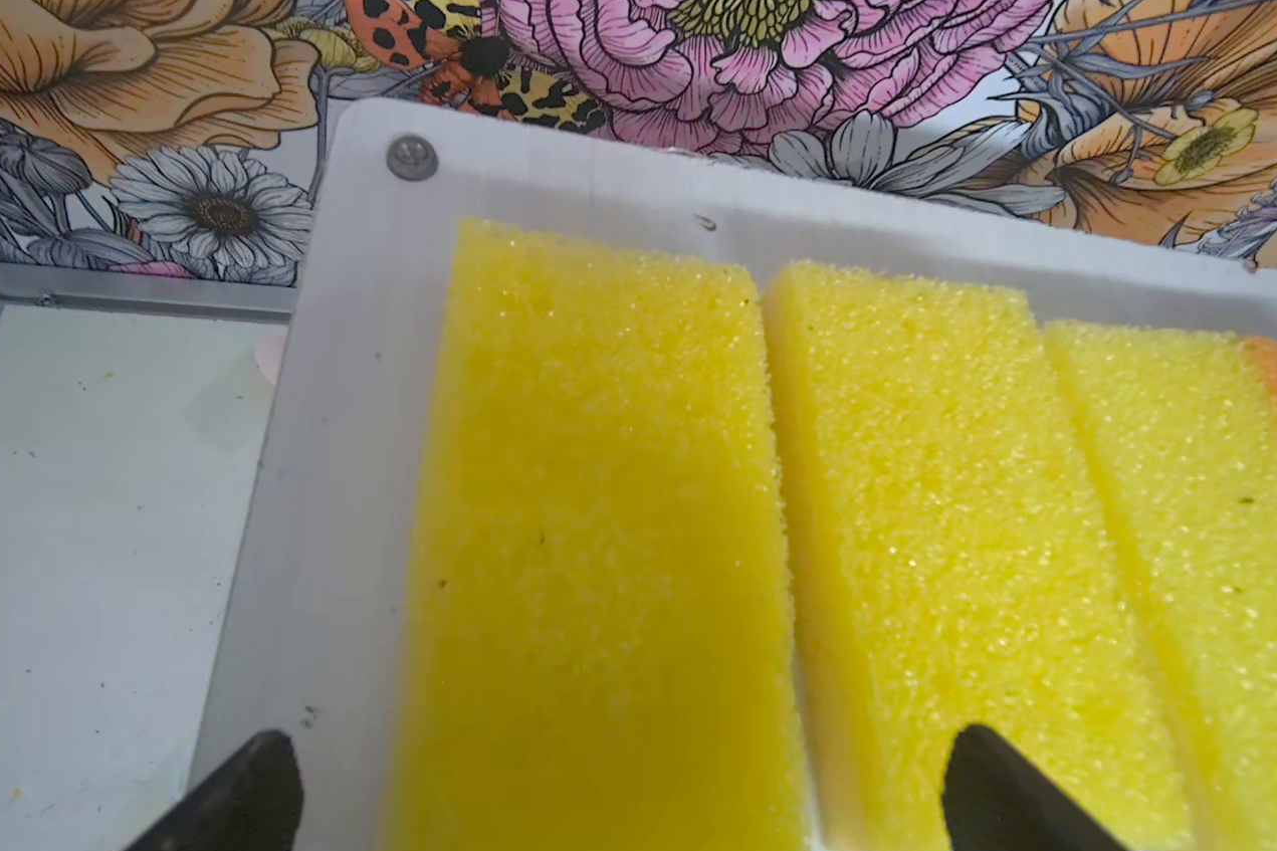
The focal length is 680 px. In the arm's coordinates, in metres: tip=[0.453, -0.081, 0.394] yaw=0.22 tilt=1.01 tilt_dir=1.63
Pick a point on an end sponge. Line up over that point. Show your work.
End sponge: at (594, 587)
Spot straight below the gripper: (600, 781)
Offset right in the picture ≈ -0.002 m
Offset up in the picture ≈ 0.028 m
Picture right, in the arm's axes = (cos(yaw), sin(yaw)) = (cos(0.22), sin(0.22)) = (0.976, 0.218)
Picture up, in the arm's axes = (-sin(yaw), cos(yaw)) = (-0.218, 0.976)
Move = offset right × picture right + offset up × picture up = -0.002 × (0.976, 0.218) + 0.028 × (-0.218, 0.976) = (-0.008, 0.027) m
Target = tip + move = (0.453, -0.081) + (-0.008, 0.027) = (0.445, -0.054) m
Length of the move = √((-0.008)² + 0.027²) = 0.028 m
Lined up already (within 0.02 m)? 0.028 ≥ 0.02, so no
